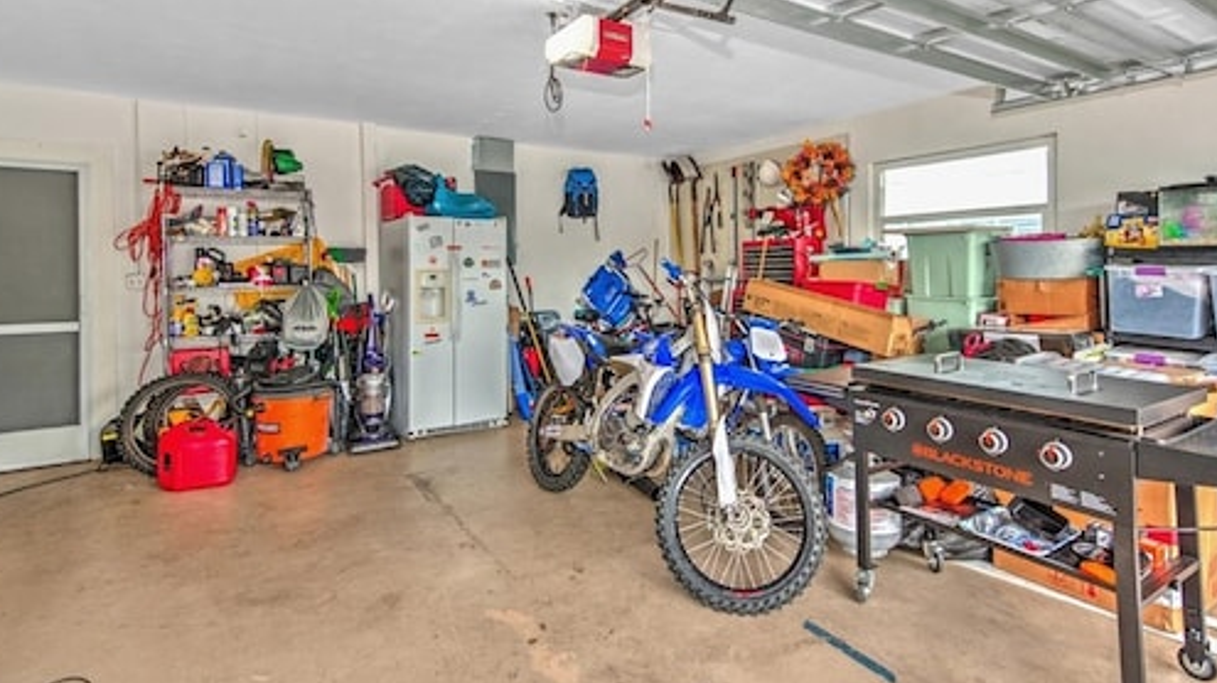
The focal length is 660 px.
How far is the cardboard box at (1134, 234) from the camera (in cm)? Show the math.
Edge pixels: (1102, 231), (1159, 233)
Actual span ~ 28.0 cm
Apparent span = sqrt((1159 - 1102)**2 + (233 - 231)**2) = 57 px
Distance = focal length * actual span / apparent span = 660 * 28.0 / 57 = 324.2 cm
